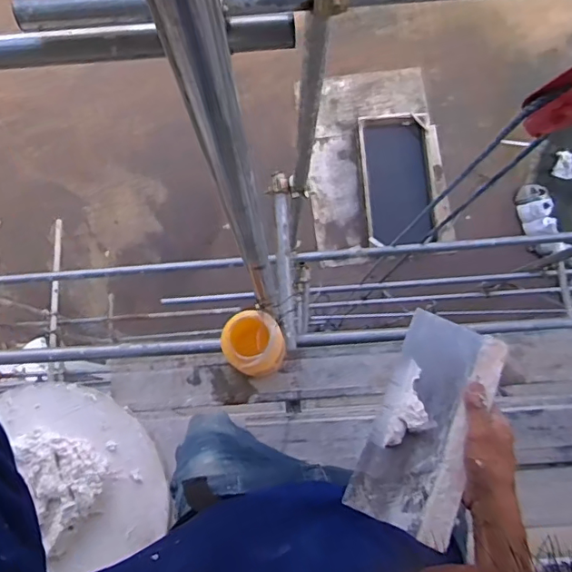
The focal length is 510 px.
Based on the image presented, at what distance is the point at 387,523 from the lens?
56.4 cm

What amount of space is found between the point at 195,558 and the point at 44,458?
3.920ft

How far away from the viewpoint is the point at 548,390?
151.1 cm

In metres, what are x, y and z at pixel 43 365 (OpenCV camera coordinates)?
(-0.714, 0.234, 1.513)

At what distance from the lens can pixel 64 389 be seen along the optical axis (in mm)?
1462

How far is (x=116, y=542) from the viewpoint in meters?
1.38

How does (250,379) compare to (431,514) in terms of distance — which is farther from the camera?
(250,379)

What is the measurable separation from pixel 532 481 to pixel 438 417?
111.9 cm

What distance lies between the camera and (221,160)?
0.53m

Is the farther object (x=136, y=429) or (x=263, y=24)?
(x=136, y=429)

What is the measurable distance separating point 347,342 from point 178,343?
539 millimetres

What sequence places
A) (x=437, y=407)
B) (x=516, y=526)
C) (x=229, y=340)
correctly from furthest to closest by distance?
1. (x=229, y=340)
2. (x=437, y=407)
3. (x=516, y=526)

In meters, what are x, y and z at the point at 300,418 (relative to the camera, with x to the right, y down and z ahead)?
(0.043, 0.383, 1.492)

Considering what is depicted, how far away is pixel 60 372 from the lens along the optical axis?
1.49 meters

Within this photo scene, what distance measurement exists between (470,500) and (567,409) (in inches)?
44.23

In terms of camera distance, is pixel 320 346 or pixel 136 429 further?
pixel 320 346

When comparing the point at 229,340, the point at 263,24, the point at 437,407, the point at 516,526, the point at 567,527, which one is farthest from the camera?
the point at 567,527

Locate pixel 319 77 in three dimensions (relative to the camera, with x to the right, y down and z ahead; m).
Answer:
(0.063, -0.397, 0.980)

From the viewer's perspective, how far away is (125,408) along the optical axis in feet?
4.78

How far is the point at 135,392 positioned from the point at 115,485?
253 mm

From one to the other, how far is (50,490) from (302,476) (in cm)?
99.3

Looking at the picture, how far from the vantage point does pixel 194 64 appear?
378 mm

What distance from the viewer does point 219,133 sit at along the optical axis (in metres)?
0.48
